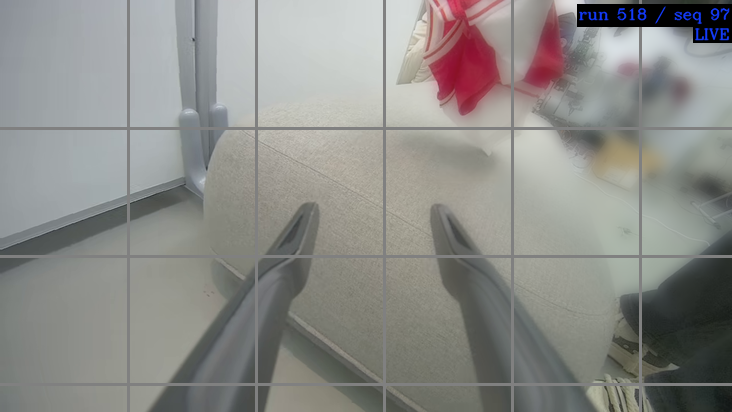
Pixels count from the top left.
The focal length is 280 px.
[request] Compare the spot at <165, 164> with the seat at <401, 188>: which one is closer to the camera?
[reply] the seat at <401, 188>
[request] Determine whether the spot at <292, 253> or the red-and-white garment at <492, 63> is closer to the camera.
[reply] the spot at <292, 253>
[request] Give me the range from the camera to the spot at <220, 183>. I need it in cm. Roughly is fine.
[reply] 37cm
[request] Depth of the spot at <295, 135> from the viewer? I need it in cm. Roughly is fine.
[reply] 35cm
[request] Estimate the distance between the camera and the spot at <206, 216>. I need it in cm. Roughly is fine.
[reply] 41cm
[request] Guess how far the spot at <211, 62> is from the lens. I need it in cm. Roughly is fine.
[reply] 56cm
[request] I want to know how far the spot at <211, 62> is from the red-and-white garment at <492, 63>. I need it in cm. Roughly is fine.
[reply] 53cm
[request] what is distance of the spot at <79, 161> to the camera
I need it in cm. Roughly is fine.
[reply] 43cm
